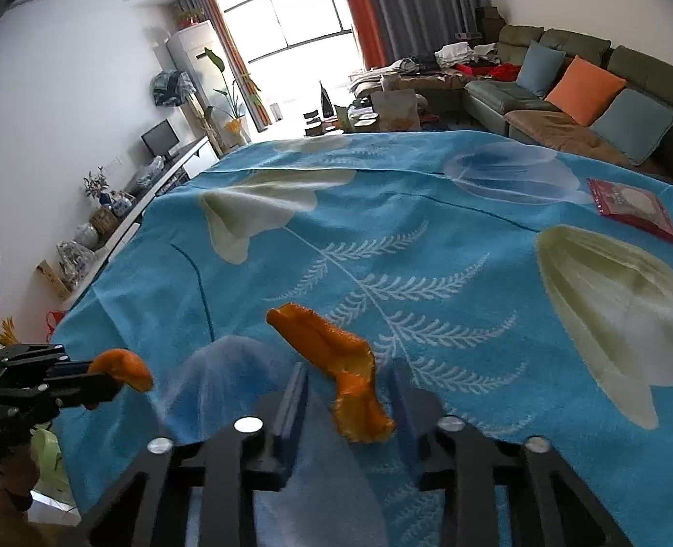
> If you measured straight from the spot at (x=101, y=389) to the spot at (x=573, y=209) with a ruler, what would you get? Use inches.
approx. 11.9 inches
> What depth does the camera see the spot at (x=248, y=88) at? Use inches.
approx. 110.1 inches
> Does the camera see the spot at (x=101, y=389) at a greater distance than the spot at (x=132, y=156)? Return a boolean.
false
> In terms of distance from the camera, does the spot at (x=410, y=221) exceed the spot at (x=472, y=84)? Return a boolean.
false
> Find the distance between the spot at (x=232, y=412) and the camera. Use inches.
approx. 4.9 inches
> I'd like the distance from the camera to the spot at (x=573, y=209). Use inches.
approx. 5.8 inches
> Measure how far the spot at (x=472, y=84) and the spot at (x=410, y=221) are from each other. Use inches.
approx. 79.8 inches
